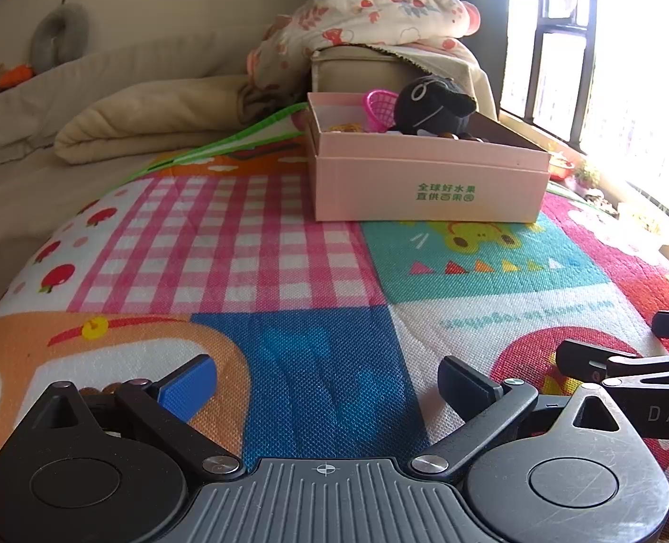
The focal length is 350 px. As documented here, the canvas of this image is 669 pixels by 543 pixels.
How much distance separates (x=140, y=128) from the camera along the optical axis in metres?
0.574

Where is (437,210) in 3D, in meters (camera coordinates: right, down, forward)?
(0.080, -0.048, 0.266)

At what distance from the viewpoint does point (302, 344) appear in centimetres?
16.8

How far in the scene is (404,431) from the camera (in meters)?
0.132

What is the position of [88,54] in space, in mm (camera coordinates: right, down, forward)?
(-912, -824, 898)

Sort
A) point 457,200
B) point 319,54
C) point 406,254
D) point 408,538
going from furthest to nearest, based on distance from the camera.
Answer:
point 319,54
point 457,200
point 406,254
point 408,538

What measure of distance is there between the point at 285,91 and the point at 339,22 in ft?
0.512

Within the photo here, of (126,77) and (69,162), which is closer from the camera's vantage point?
(69,162)

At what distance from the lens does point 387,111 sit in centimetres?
34.4

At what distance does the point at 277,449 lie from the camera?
0.407 feet

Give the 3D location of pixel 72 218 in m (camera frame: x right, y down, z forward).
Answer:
(-0.266, -0.055, 0.287)

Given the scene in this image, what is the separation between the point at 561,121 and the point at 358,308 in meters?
3.123

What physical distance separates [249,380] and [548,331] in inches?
6.53

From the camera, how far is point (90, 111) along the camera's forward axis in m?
0.560

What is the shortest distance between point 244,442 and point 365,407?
0.171 feet

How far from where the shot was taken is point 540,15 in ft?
6.829

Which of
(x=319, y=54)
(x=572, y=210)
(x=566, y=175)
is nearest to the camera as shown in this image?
(x=572, y=210)

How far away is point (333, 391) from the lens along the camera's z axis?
0.484 ft

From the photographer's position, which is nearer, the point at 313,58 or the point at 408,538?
the point at 408,538

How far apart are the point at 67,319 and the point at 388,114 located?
339 millimetres

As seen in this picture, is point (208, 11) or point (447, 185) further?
point (208, 11)

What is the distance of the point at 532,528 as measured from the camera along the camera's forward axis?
38mm

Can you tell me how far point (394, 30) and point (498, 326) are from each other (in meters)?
0.468
